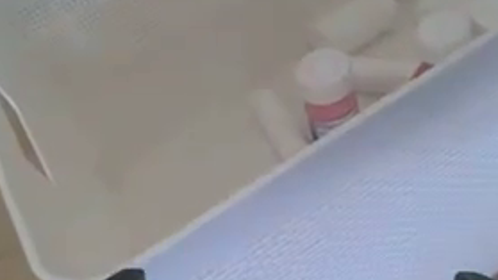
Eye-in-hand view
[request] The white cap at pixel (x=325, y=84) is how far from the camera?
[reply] Around 15.8 in.
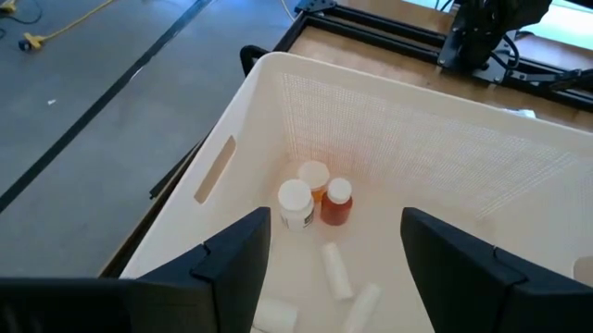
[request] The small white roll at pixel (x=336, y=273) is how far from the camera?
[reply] Around 16.5 in.
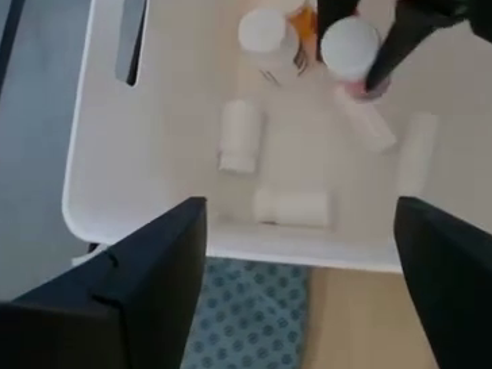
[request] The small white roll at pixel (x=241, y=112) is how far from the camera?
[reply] Around 17.1 in.
